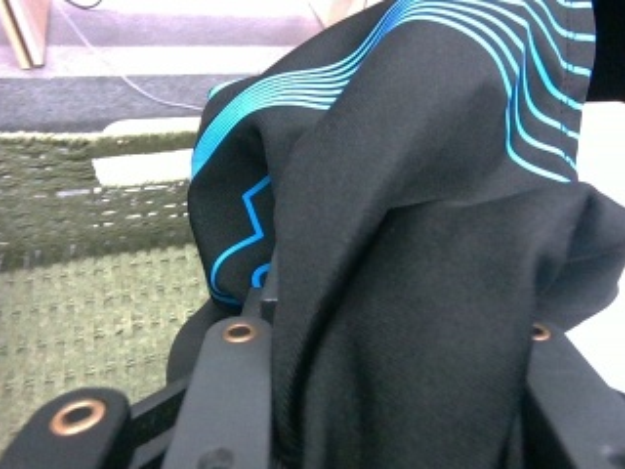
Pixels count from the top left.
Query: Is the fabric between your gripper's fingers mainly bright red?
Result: No, the fabric between the fingers is mainly black.
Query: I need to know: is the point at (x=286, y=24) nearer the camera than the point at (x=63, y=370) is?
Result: no
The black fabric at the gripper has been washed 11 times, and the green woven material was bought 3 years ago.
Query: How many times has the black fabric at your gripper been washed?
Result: 11 times
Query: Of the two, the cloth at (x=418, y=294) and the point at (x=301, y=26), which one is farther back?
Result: point at (x=301, y=26)
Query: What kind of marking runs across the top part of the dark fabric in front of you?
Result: Thin curving blue lines
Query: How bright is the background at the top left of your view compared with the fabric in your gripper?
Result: The background at the top left is much brighter and looks washed out, while the fabric is dark.
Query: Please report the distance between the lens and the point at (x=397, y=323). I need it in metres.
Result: 0.068
